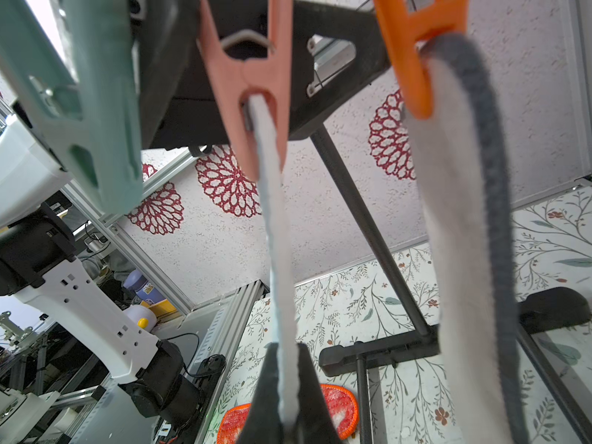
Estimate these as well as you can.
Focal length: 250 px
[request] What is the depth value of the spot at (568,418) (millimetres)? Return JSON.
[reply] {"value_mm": 223}
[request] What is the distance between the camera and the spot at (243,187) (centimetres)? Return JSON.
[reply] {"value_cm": 58.3}
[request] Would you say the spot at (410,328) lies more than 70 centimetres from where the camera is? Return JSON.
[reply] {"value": false}
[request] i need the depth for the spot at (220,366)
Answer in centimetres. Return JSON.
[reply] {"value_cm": 51.6}
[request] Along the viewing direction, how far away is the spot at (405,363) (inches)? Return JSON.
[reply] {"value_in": 13.3}
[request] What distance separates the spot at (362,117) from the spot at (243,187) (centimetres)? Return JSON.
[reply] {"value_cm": 29.5}
